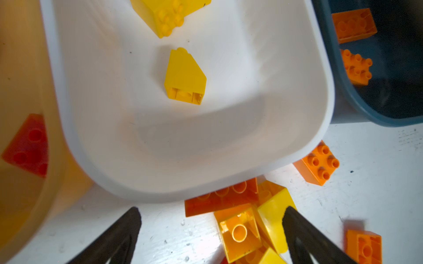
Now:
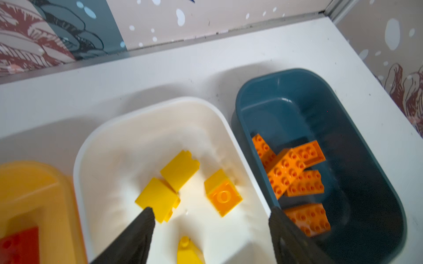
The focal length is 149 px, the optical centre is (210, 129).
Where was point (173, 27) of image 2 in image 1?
out of view
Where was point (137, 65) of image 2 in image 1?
out of view
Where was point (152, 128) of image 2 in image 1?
out of view
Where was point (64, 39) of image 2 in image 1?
out of view
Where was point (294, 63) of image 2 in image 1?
out of view
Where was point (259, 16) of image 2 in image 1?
out of view
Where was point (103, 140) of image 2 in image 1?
out of view
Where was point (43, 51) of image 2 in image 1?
out of view
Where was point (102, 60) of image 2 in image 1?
out of view
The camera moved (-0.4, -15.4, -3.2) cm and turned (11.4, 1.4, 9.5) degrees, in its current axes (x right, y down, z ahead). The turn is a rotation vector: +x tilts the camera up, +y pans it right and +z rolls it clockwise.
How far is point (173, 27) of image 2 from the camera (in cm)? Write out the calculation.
Same point in image 1: out of view, so can't triangulate
Depth ≈ 29.6 cm
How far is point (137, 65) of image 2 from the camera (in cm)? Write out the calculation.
Same point in image 1: out of view, so can't triangulate
Depth ≈ 26.2 cm
